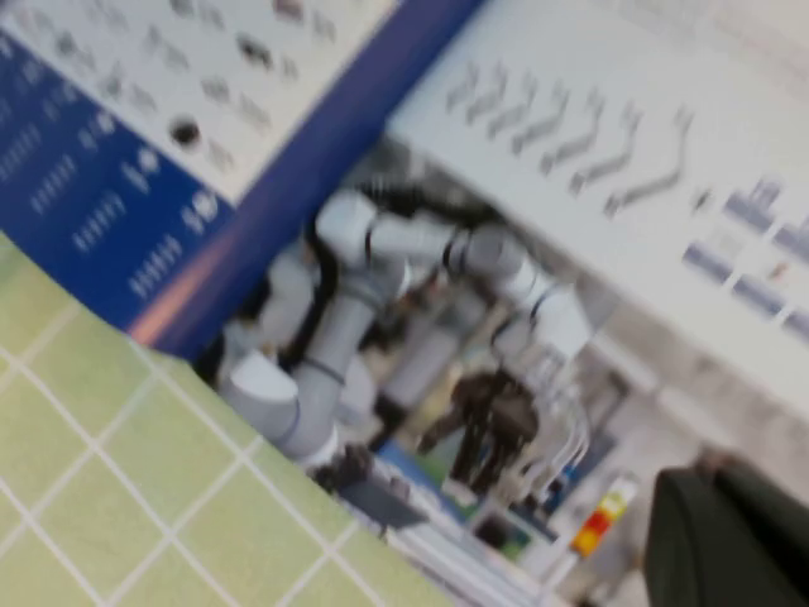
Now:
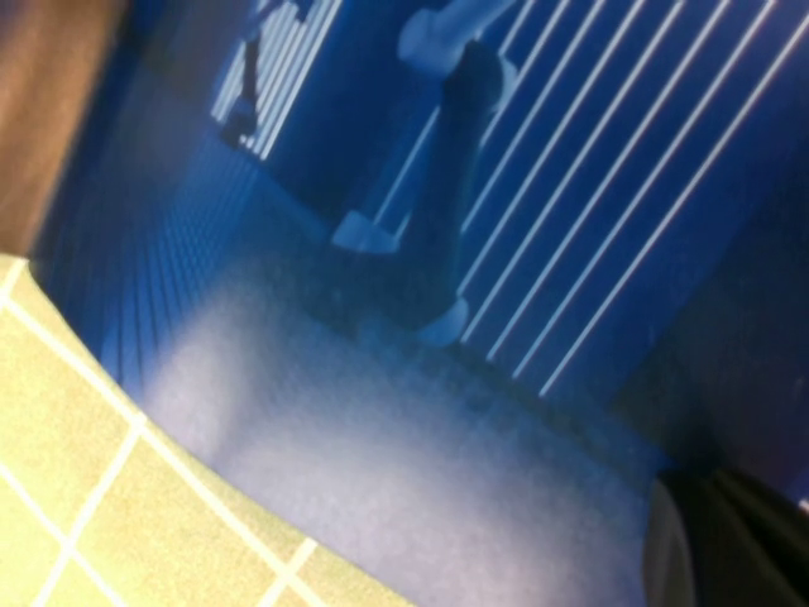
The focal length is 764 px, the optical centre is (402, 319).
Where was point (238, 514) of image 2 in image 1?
[302, 516]
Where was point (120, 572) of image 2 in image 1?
[209, 554]
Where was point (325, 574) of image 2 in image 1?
[355, 555]
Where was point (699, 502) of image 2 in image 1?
on the gripper
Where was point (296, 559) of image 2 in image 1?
[337, 545]
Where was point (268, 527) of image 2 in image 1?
[321, 525]
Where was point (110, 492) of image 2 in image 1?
[211, 501]
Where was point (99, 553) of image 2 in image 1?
[194, 541]
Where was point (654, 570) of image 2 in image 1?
on the gripper
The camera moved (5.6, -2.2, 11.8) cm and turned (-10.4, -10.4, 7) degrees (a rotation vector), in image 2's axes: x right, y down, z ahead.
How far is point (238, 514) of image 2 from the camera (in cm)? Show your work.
Match in image 1: (302, 516)
Lens distortion: small
Corrected for the turn = (302, 516) rotated by (10.4, 10.4, -7) degrees = (458, 375)
Disparity in x = 458 - 238 = 220 px
Pixels from centre = 458 - 402 = 56 px
Depth = (focal length * move right - pixels from centre * move ahead) / disparity = (764 * 5.6 - 56 * 11.8) / 220 = (4278.4 - 660.8) / 220 = 3617.6 / 220 = 16.4 cm
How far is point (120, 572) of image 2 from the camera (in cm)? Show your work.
Match in image 1: (209, 554)
Lens distortion: small
Corrected for the turn = (209, 554) rotated by (10.4, 10.4, -7) degrees = (376, 417)
Disparity in x = 376 - 120 = 256 px
Pixels from centre = 376 - 402 = -26 px
Depth = (focal length * move right - pixels from centre * move ahead) / disparity = (764 * 5.6 - (-26) * 11.8) / 256 = (4278.4 - (-306.8)) / 256 = 4585.2 / 256 = 17.9 cm
